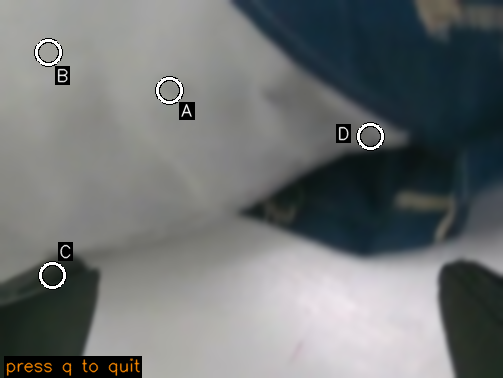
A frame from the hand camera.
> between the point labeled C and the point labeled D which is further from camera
point labeled D
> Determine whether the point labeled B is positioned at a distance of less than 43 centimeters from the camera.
yep
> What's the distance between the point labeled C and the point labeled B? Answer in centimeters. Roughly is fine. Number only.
9
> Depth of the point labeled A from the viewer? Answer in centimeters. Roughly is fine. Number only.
19
